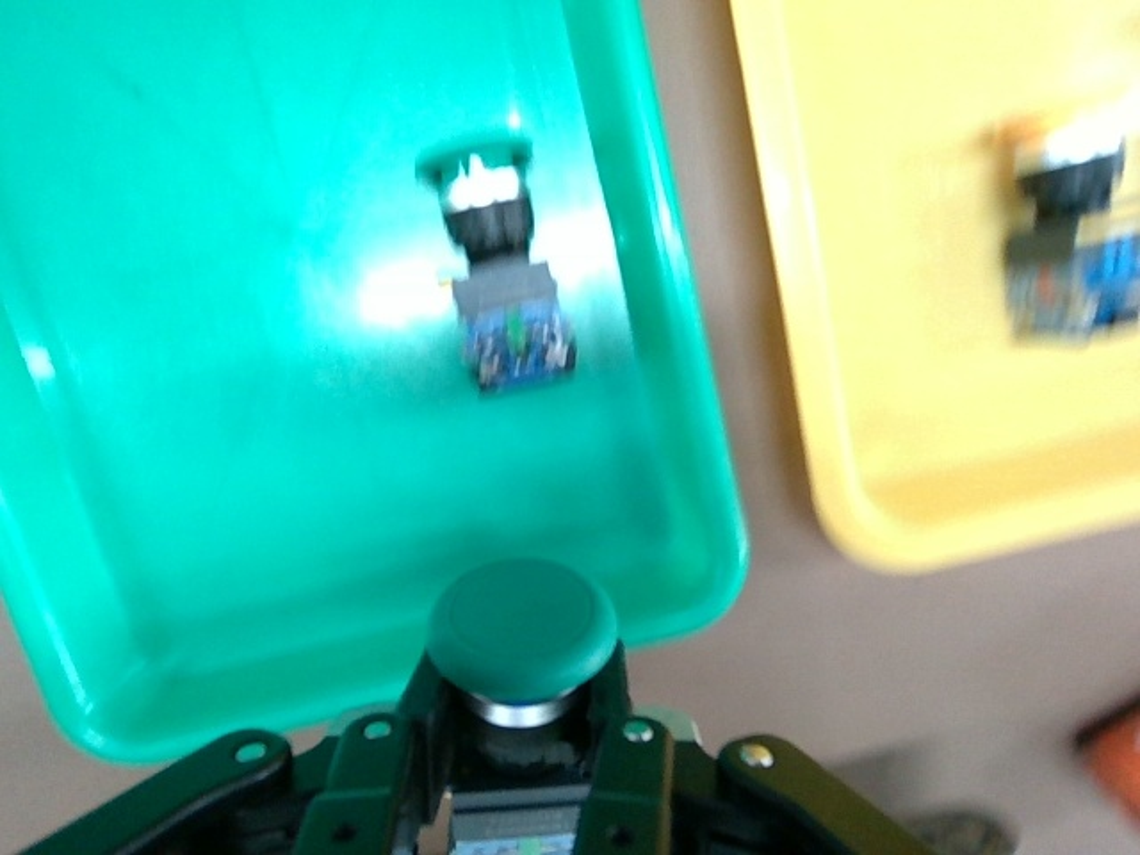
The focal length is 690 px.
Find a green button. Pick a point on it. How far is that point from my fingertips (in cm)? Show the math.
Where the fingertips would meet: pixel (529, 681), depth ≈ 16.4 cm
Green button: pixel (524, 631), depth ≈ 13.7 cm
Ahead = object depth - fingertip depth = 13.7 - 16.4 = -2.7 cm
Right of the fingertips ≈ 0.1 cm
Down from the fingertips ≈ -2.0 cm
Total distance = sqrt(ahead^2 + right^2 + down^2) = sqrt((-2.7)^2 + 0.1^2 + (-2.0)^2) = 3.4 cm
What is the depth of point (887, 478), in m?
0.265
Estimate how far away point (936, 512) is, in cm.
25.5
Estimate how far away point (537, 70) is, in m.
0.233
